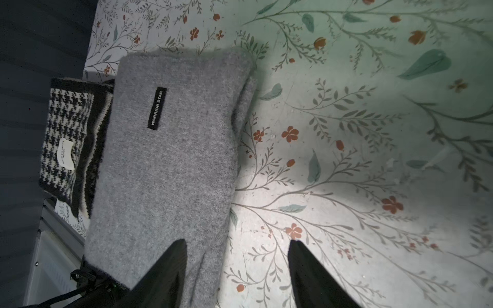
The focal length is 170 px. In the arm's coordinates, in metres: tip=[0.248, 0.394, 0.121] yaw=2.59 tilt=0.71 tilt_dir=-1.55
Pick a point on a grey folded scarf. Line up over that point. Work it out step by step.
Grey folded scarf: at (170, 165)
Spot straight below the gripper: (282, 212)
Offset right in the picture ≈ -0.115 m
Offset up in the picture ≈ 0.047 m
Picture right, in the arm's axes = (cos(yaw), sin(yaw)) = (cos(2.59), sin(2.59)) = (-0.852, 0.524)
Picture up, in the arm's axes = (-sin(yaw), cos(yaw)) = (-0.524, -0.852)
Move = offset right × picture right + offset up × picture up = -0.115 × (-0.852, 0.524) + 0.047 × (-0.524, -0.852) = (0.073, -0.100) m
Target = tip + move = (0.248, 0.394) + (0.073, -0.100) = (0.321, 0.294) m
Distance to move = √(0.073² + (-0.100)²) = 0.124 m
Lined up before the move (within 0.02 m)? 0.124 ≥ 0.02, so no
